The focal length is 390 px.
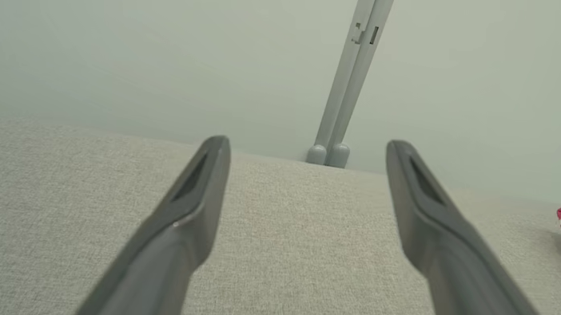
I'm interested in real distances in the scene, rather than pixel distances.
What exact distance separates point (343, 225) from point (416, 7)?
49.4 centimetres

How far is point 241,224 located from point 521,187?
85.8 centimetres

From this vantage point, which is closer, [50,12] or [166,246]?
[166,246]

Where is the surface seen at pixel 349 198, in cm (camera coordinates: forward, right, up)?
(42.2, 7.6, -4.4)

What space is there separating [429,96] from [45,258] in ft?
2.345

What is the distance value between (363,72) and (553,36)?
0.406 meters

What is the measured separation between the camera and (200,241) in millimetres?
83

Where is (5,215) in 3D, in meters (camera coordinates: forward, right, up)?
(0.293, -0.202, -0.043)

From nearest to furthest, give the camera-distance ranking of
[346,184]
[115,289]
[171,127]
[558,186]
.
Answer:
1. [115,289]
2. [346,184]
3. [171,127]
4. [558,186]

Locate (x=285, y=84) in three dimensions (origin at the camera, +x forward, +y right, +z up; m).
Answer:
(0.717, 0.012, 0.138)

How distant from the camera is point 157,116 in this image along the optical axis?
2.350 feet

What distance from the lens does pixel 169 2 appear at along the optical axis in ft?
2.035

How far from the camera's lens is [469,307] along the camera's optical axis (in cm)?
6.4

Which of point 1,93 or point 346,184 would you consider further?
point 1,93

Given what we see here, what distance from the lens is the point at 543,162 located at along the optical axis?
0.902 meters

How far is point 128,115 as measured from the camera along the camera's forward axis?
70.7 centimetres

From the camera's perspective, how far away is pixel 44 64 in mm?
644

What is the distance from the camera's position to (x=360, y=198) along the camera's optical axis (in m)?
0.429

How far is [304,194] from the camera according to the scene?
407 millimetres

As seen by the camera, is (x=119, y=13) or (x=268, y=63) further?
(x=268, y=63)

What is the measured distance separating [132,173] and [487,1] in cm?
69.0

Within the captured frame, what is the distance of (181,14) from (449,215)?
63.8 cm

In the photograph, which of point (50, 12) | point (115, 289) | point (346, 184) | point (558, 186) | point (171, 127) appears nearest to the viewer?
point (115, 289)
